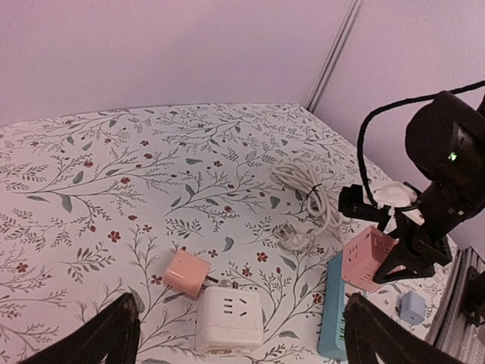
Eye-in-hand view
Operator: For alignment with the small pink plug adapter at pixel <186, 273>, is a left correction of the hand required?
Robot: yes
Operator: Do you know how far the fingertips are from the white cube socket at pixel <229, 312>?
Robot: approximately 13.9 cm
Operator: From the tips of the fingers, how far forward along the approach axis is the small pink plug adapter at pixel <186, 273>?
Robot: approximately 13.4 cm
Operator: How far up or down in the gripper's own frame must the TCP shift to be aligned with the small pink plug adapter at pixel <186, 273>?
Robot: down: 11.7 cm
